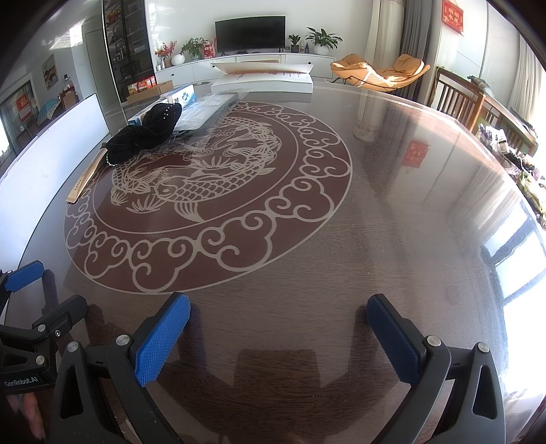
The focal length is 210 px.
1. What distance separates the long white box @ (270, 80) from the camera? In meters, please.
0.326m
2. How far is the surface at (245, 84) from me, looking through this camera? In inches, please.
13.0in
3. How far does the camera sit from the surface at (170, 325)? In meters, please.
0.084m
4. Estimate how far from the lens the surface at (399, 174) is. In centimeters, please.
18.8cm
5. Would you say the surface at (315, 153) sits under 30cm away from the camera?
yes
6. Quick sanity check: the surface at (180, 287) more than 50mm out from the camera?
yes
